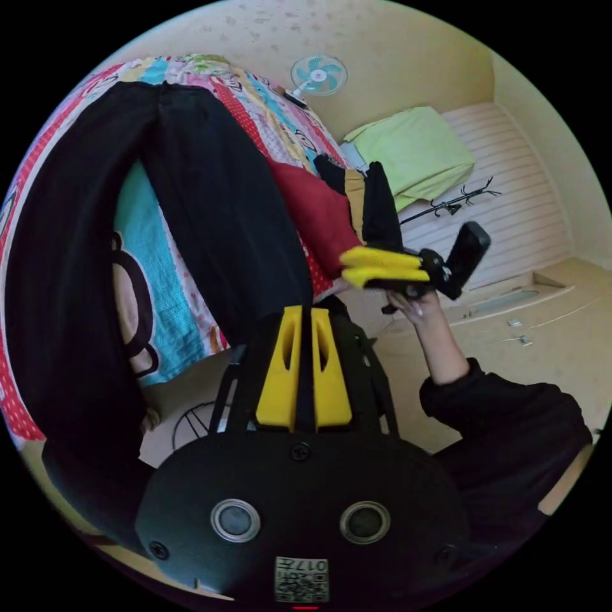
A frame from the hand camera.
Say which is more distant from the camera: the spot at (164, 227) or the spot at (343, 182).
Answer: the spot at (343, 182)
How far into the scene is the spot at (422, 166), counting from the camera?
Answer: roughly 1269 mm
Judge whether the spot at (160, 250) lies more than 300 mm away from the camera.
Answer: no
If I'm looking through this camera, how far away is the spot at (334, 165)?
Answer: roughly 572 mm
